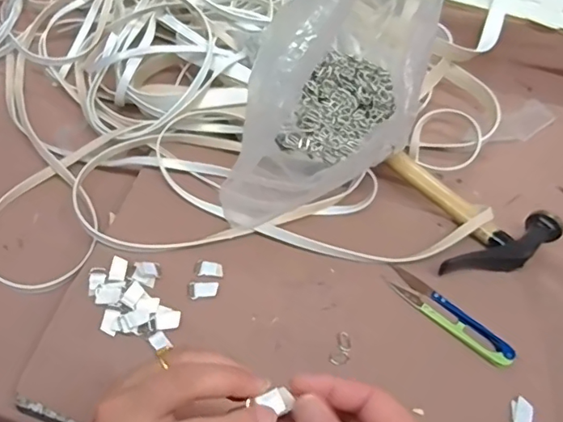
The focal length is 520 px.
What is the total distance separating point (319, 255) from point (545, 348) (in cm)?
20.8

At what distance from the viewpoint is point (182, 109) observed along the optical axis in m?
0.533

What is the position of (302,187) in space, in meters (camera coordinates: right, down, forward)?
(0.018, -0.025, 0.520)

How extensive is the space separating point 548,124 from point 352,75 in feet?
0.964

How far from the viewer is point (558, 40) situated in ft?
2.313

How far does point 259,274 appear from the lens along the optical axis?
47.9 centimetres

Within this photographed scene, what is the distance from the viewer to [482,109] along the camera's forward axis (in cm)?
70.6

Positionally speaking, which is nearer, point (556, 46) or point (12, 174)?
point (12, 174)

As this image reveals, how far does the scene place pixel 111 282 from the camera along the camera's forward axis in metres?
0.440

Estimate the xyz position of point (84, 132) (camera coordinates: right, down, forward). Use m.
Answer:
(-0.227, -0.090, 0.565)

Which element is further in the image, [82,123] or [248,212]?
[82,123]

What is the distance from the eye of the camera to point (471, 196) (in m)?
0.622

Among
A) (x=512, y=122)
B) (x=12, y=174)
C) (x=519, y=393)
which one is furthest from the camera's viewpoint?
(x=512, y=122)

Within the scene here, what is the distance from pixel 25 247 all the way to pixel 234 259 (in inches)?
7.88

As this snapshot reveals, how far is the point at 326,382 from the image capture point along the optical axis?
0.940ft

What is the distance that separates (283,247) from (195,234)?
0.085 m

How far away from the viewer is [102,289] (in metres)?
0.435

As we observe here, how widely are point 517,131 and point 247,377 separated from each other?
55.5 centimetres

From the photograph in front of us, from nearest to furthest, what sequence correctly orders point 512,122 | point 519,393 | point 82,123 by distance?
point 519,393
point 82,123
point 512,122

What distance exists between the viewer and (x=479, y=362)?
47.2cm

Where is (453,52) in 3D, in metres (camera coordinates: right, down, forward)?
(0.215, -0.205, 0.682)

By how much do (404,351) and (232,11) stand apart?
44.3cm

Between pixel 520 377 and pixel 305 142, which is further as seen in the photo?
pixel 305 142
